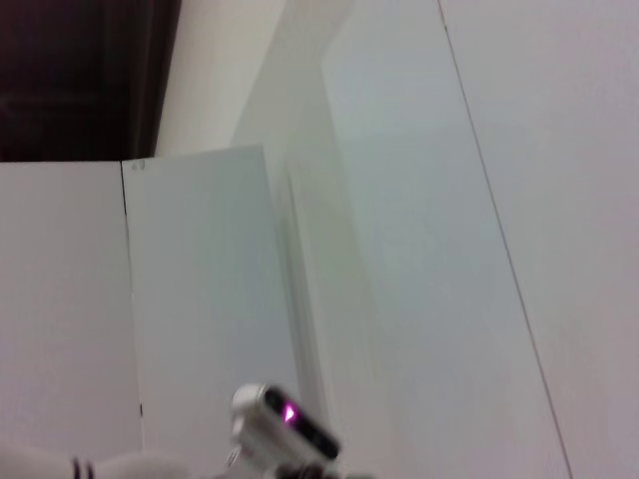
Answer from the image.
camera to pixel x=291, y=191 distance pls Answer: 146.4 cm.
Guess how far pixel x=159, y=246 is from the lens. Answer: 144.0 cm.
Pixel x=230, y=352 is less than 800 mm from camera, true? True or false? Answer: False.
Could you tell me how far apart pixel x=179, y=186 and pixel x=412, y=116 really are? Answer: 75.4 cm.
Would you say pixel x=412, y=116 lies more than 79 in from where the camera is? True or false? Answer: False.
